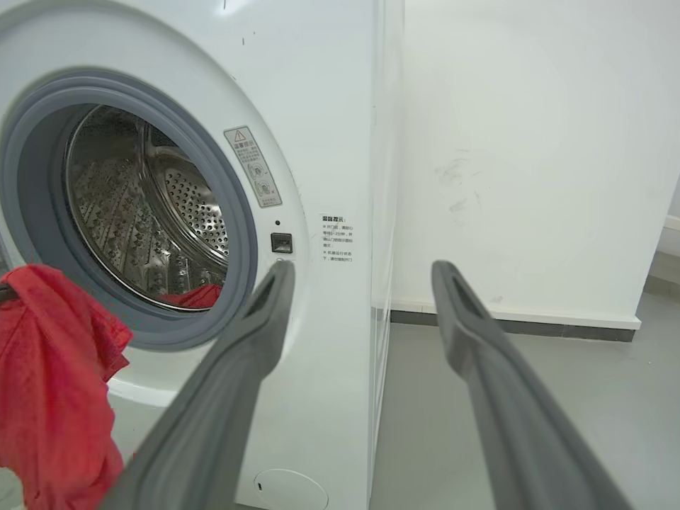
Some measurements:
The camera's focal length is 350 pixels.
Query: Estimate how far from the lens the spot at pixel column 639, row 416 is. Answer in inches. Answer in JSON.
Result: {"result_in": 28.0}
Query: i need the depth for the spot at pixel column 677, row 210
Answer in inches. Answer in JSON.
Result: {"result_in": 47.3}
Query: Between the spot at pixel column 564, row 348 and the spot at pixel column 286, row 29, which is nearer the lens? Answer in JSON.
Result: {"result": "spot at pixel column 286, row 29"}
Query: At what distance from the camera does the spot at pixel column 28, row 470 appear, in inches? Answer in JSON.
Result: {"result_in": 10.4}
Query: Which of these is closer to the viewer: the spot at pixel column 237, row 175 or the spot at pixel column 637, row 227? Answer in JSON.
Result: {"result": "spot at pixel column 237, row 175"}
